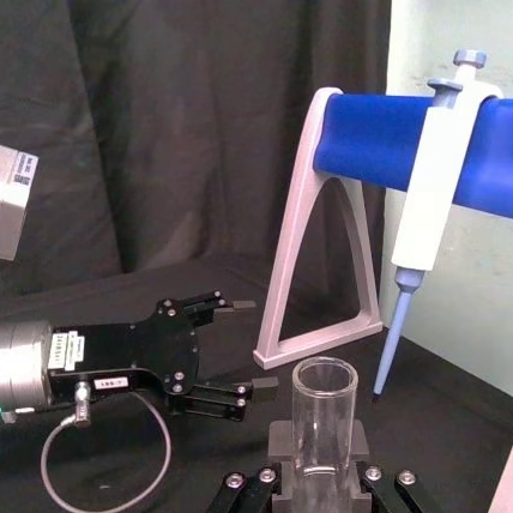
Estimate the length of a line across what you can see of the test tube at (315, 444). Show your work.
True span: about 1.7 cm
Edge pixels: (294, 444), (350, 444)
Apparent span = 350 - 294 = 56 px
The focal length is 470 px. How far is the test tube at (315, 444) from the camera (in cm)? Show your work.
Depth = focal length * true span / apparent span = 470 * 1.7 / 56 = 14.3 cm
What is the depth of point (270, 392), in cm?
32.6
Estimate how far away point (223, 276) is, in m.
0.724
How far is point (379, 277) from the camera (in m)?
0.930
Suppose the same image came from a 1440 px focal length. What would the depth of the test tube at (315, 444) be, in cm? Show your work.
Depth = focal length * true span / apparent span = 1440 * 1.7 / 56 = 43.7 cm
